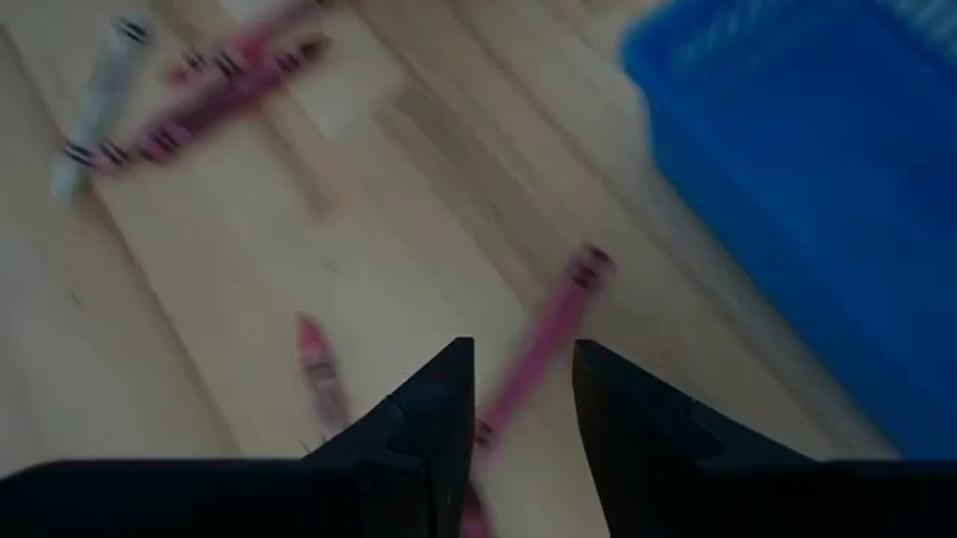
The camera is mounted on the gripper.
Question: If someone at the camera is told to take the rightmost of the two, which do they pick, the magenta crayon at pixel (546, 336) or the red crayon at pixel (322, 366)?
Answer: the magenta crayon

Question: Scanning the image from left to right, is the magenta crayon at pixel (546, 336) passed before the red crayon at pixel (322, 366)?
Answer: no

